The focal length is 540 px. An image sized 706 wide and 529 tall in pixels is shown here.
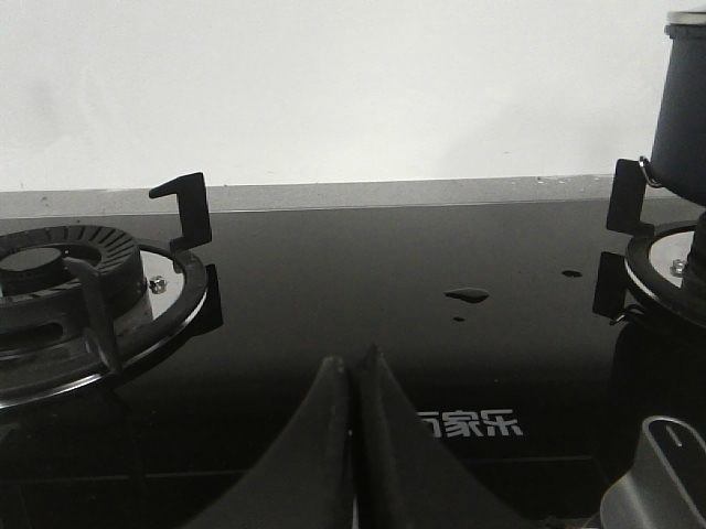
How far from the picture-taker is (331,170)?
55.8cm

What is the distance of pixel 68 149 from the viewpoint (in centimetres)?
53.8

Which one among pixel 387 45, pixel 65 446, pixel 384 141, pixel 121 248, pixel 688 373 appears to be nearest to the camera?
pixel 65 446

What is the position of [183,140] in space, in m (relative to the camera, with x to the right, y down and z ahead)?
(-0.169, -0.099, 0.538)

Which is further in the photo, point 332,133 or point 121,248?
point 332,133

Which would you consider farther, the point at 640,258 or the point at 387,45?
the point at 387,45

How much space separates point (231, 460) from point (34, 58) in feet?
1.503

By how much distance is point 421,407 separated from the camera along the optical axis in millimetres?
233

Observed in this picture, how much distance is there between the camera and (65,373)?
253 mm

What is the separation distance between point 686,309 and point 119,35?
0.495 metres

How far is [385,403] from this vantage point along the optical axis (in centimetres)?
8.5

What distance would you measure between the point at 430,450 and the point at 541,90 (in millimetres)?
527

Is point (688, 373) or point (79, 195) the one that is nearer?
point (688, 373)

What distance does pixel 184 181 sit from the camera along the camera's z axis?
35.3 centimetres

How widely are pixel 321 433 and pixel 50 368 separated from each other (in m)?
0.231

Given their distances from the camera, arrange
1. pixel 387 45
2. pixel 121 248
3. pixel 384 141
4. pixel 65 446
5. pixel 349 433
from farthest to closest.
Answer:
pixel 384 141 → pixel 387 45 → pixel 121 248 → pixel 65 446 → pixel 349 433

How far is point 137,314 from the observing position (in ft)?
0.982

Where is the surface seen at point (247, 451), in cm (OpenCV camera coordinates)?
(-4.2, 8.3, 21.4)

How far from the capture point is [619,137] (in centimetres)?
56.0

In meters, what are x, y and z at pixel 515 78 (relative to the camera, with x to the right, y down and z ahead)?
(0.158, -0.158, 0.531)

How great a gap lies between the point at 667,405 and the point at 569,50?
394 millimetres

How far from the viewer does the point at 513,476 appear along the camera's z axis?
19.7cm

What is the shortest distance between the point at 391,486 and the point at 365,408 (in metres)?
0.025
